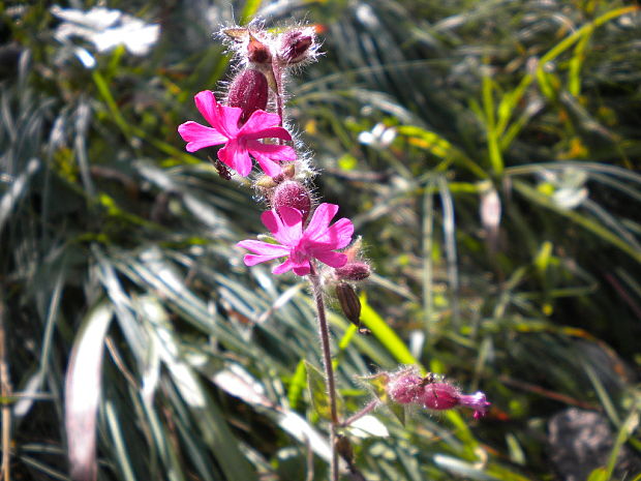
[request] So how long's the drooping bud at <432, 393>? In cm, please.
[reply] Approx. 2.0 cm
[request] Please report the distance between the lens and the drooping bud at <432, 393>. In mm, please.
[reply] Approx. 156 mm
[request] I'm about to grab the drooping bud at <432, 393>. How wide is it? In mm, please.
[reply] Approx. 7 mm
